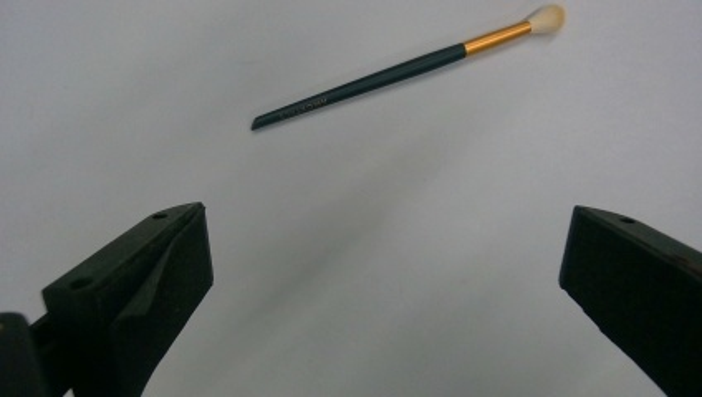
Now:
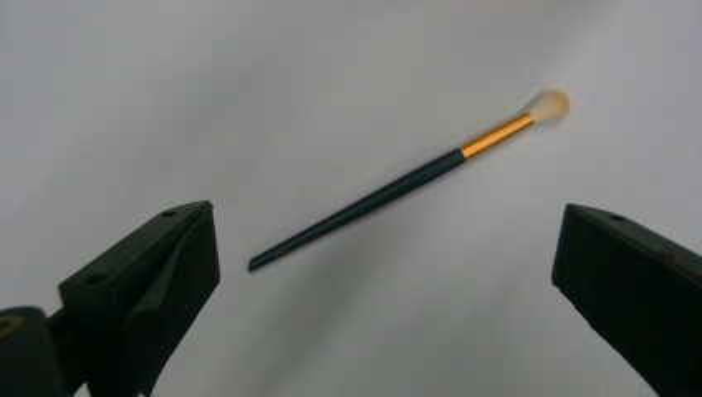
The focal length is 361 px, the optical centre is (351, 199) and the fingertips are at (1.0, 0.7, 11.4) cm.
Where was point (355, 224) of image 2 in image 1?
[358, 99]
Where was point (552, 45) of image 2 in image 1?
out of view
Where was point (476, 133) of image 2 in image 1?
[478, 34]
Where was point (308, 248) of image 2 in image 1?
[311, 117]
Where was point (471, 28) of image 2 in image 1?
out of view
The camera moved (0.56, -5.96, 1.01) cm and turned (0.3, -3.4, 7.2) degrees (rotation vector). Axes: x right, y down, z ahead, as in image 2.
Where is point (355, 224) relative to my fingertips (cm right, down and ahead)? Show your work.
Same point in image 1: (358, 99)
Lens distortion: small
Without the rotation = (358, 99) rotated by (-0.3, 3.4, -7.2) degrees = (367, 99)
Disparity in y = 99 - 224 = -125 px
Pixels from centre = 99 - 199 = -100 px
Depth = (focal length * move down - pixels from centre * move ahead) / disparity = (361 * (-5.96) - (-100) * 1.01) / (-125) = (-2151.56 - (-101)) / (-125) = -2050.56 / (-125) = 16.4 cm
Right of the camera = (x - centre x) * depth / focal length = (355 - 351) * 16.4 / 361 = 0.2 cm
Down from the camera = (y - centre y) * depth / focal length = (224 - 199) * 16.4 / 361 = 1.1 cm
From the fingertips = (right, down, depth) - fingertips = (0.2, 1.1, 16.4) - (1.0, 0.7, 11.4) = (-0.8, 0.4, 5.0) cm
Between the fingers? no
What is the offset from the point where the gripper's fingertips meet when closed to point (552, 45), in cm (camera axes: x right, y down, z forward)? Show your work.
Same point in image 1: out of view, so can't triangulate
Depth by eye: about 16.6 cm
Right of the camera = (x - centre x) * depth / focal length = (552 - 351) * 16.6 / 361 = 9.2 cm
Down from the camera = (y - centre y) * depth / focal length = (45 - 199) * 16.6 / 361 = -7.1 cm
From the fingertips = (right, down, depth) - fingertips = (9.2, -7.1, 16.6) - (1.0, 0.7, 11.4) = (8.2, -7.8, 5.2) cm
Between the fingers? no
